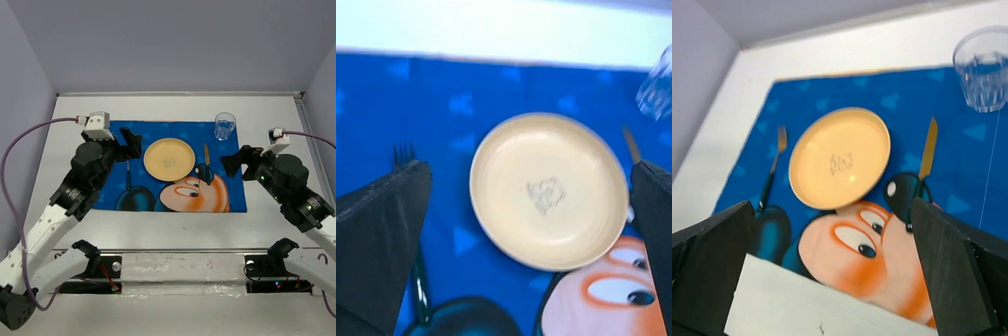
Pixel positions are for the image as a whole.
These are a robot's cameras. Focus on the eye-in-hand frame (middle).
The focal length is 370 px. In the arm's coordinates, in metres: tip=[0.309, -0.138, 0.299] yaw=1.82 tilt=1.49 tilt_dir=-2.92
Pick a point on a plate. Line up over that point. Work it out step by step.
Plate: pixel (549, 190)
Where the gripper would land: (455, 290)
Error right in the image ≈ 0.100 m
Error up in the image ≈ 0.121 m
Image right, in the arm's axes = (cos(yaw), sin(yaw)) = (cos(1.82), sin(1.82)) = (-0.247, 0.969)
Image up, in the arm's axes = (-sin(yaw), cos(yaw)) = (-0.969, -0.247)
Move = error right × image right + error up × image up = 0.100 × (-0.247, 0.969) + 0.121 × (-0.969, -0.247) = (-0.142, 0.067) m
Goal = tip + move = (0.309, -0.138) + (-0.142, 0.067) = (0.167, -0.071) m
Length of the move = √((-0.142)² + 0.067²) = 0.157 m
Lined up before the move (within 0.02 m)? 0.157 ≥ 0.02, so no
